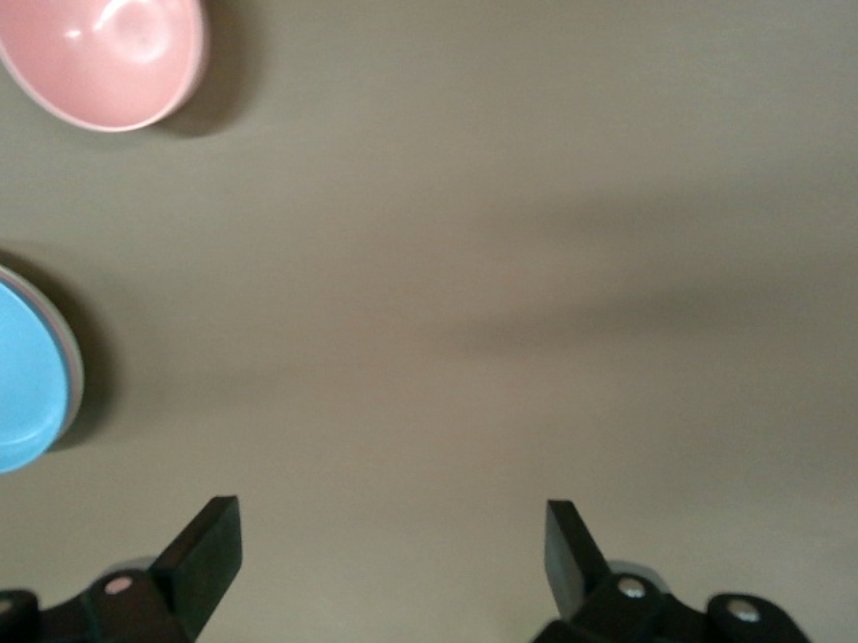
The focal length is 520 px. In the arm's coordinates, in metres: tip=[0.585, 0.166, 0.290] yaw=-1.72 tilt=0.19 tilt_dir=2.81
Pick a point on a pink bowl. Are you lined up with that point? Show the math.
Pink bowl: pixel (101, 55)
Where the gripper would land: (427, 290)
Error right in the picture: about -0.238 m
Error up in the picture: about 0.184 m
Picture right, in the arm's axes = (cos(yaw), sin(yaw)) = (cos(-1.72), sin(-1.72)) = (-0.149, -0.989)
Picture up, in the arm's axes = (-sin(yaw), cos(yaw)) = (0.989, -0.149)
Move = error right * picture right + error up * picture up = -0.238 * (-0.149, -0.989) + 0.184 * (0.989, -0.149) = (0.217, 0.208) m
Goal = tip + move = (0.585, 0.166) + (0.217, 0.208) = (0.802, 0.374) m
Length of the move = sqrt(0.217^2 + 0.208^2) = 0.301 m
Lined up (within 0.02 m)? 0.301 >= 0.02, so no
